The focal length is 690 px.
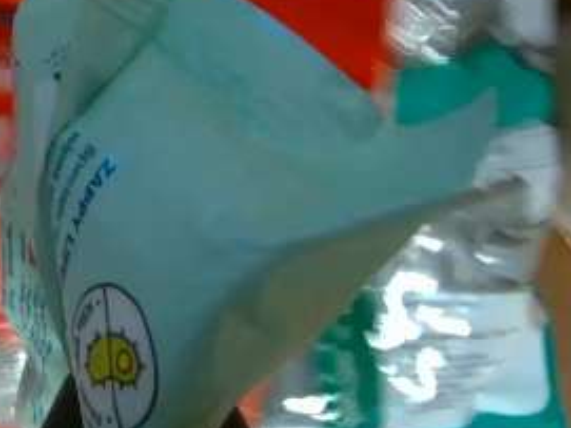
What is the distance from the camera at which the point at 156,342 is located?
2.68 inches

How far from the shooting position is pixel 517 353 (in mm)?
232

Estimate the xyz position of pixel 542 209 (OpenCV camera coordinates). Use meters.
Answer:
(0.066, -0.002, 0.202)

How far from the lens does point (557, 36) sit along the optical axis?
225 millimetres

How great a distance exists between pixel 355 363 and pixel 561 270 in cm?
10.3

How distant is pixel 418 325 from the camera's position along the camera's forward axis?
217 mm

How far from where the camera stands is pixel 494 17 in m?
0.178

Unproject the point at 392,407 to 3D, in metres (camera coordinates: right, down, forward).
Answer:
(0.032, 0.062, 0.235)

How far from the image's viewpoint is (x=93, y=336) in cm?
7.0

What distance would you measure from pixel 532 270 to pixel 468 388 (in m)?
0.046

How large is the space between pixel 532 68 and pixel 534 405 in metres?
0.121

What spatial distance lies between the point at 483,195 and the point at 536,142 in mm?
18

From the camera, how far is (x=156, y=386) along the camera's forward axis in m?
0.067

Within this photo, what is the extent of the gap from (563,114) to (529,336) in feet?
0.223

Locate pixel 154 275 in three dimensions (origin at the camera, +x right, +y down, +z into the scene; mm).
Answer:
(-13, 6, 70)

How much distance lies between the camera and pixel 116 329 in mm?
69

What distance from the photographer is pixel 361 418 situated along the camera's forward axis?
23.6cm

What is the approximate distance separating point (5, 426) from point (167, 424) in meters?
0.165
